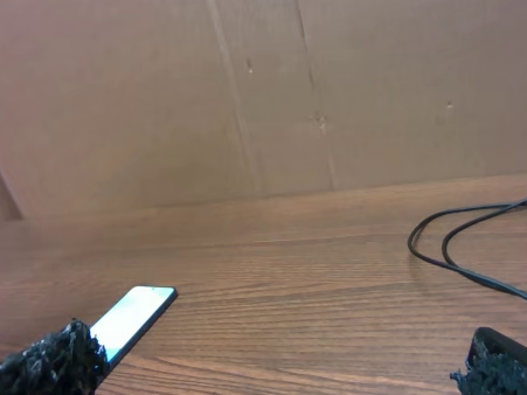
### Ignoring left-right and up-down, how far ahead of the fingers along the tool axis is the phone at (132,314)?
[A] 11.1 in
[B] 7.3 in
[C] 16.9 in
[A]

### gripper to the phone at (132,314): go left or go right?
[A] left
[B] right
[A]

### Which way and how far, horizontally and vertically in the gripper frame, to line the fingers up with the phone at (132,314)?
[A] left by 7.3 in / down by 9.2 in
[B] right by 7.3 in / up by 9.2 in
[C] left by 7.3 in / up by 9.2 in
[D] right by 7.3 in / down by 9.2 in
[A]

